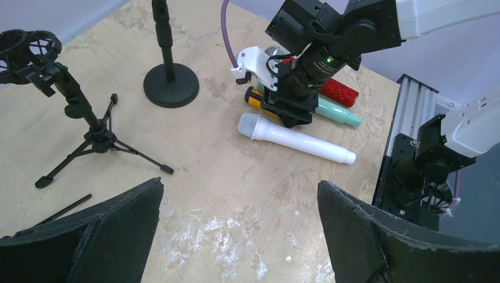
gap fingertips the small black tripod @ column 32, row 68: 29.2 cm
